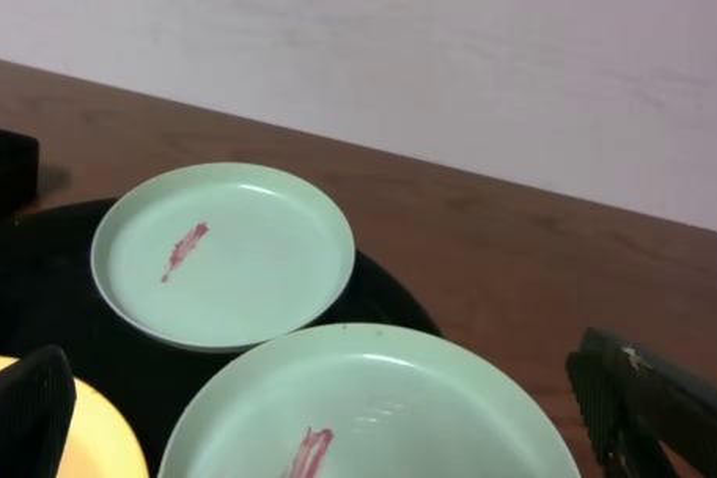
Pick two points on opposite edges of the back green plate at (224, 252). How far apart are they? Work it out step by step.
Physical size ≈ 18.1 cm
Edge pixels: (90, 257), (354, 257)
Apparent size = 354 − 90 = 264 px
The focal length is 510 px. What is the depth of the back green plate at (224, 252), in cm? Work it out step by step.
Depth = focal length × physical size ÷ apparent size = 510 × 18.1 ÷ 264 = 35.0 cm
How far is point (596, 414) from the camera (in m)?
0.09
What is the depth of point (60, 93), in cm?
64.6
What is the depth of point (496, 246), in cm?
46.6
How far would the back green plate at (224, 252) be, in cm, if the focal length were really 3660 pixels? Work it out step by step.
Depth = focal length × physical size ÷ apparent size = 3660 × 18.1 ÷ 264 = 250.9 cm
